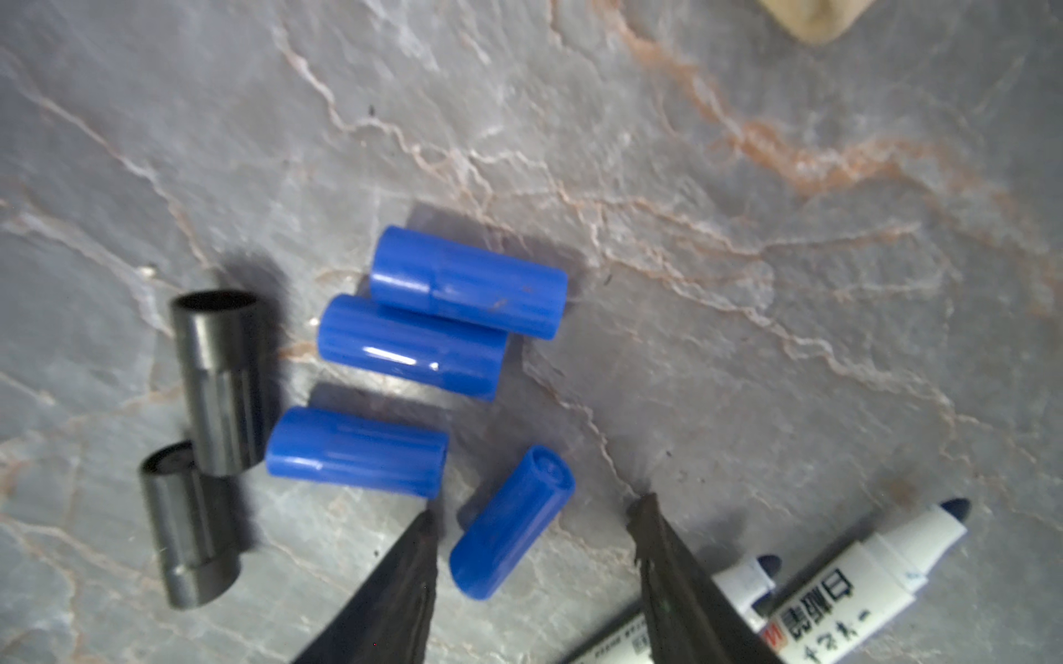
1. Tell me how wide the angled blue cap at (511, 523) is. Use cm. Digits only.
1.3
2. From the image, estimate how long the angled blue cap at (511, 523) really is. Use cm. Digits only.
3.6
